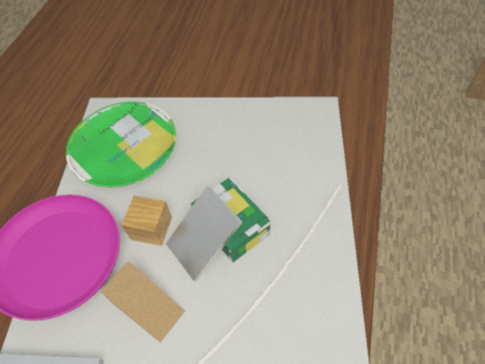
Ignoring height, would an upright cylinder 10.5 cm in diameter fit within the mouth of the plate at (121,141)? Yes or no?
Yes.
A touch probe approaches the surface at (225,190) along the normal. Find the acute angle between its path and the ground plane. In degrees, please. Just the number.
90
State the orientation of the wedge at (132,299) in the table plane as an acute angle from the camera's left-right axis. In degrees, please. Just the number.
36
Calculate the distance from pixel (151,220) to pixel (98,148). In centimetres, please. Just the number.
19.7
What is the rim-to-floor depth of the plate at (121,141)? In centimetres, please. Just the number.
1.0
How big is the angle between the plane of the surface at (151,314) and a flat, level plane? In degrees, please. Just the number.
28
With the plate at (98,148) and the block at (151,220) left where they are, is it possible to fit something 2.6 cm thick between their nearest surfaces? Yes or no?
Yes.
